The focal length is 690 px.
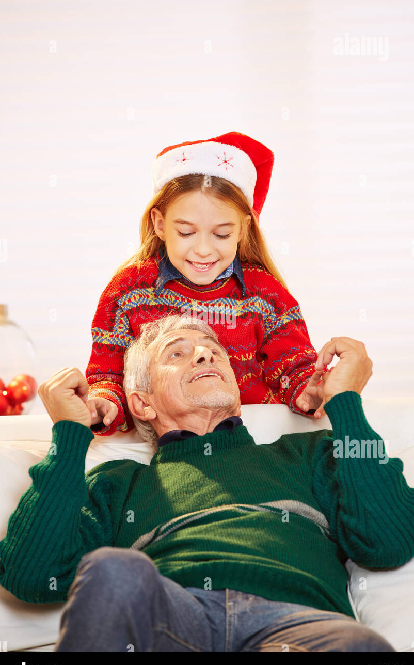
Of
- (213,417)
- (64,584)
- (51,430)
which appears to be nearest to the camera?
(64,584)

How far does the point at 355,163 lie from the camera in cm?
336

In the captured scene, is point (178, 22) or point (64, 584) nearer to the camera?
point (64, 584)

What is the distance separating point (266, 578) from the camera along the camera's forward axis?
1124mm

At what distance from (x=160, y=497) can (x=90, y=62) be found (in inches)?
102

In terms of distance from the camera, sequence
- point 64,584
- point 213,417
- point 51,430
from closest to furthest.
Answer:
point 64,584 → point 213,417 → point 51,430

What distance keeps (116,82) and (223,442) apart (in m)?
2.39

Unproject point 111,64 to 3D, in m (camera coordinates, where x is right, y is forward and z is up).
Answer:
(-0.46, 3.34, 1.29)

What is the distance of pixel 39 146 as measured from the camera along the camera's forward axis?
3334mm

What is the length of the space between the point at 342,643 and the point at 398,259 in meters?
2.64

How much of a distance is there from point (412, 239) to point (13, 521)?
8.52ft

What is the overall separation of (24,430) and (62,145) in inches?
74.1

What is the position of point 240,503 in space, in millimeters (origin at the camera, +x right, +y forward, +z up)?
(64, 1300, -323)

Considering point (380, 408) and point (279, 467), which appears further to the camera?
point (380, 408)

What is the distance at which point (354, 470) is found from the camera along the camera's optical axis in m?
1.27

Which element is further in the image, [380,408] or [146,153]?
[146,153]

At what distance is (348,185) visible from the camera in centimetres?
336

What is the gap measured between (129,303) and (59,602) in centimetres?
87

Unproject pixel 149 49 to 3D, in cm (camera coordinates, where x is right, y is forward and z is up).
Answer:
(-28, 334, 136)

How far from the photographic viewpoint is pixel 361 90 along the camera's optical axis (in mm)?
3380

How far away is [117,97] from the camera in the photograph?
334 centimetres

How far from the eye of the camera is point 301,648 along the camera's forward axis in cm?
99

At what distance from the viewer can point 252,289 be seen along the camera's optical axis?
2.05 m
